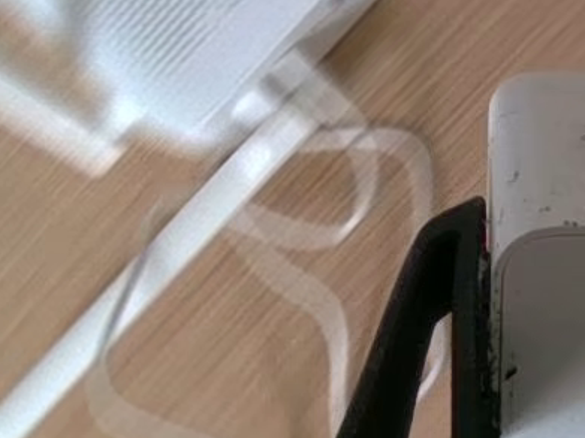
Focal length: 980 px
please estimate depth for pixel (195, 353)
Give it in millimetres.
379 mm.
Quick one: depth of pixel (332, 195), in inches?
14.6 in.
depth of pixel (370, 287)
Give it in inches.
The camera is 14.2 in from pixel (370, 287).
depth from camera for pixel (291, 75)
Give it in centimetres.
Somewhere near 35.6 cm.
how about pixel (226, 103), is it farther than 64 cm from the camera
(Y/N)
N.
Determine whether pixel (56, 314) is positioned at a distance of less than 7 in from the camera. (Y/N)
N.
